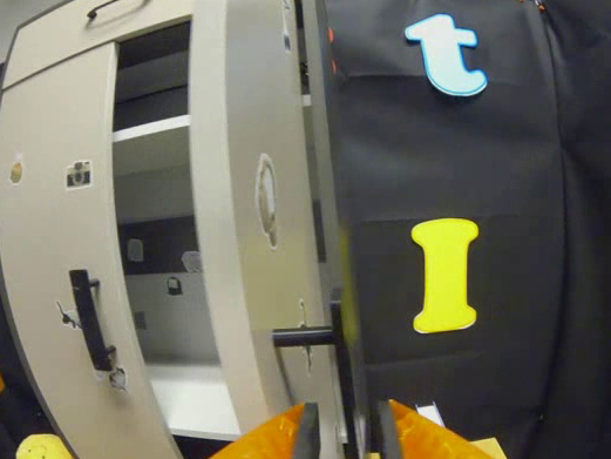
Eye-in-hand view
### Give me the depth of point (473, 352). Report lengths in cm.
78.6

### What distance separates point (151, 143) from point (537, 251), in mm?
845

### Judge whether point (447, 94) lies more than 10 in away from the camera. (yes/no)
Yes

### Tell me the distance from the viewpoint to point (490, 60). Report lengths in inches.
31.0

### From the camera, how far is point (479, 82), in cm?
78.0

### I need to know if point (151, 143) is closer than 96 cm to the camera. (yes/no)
Yes

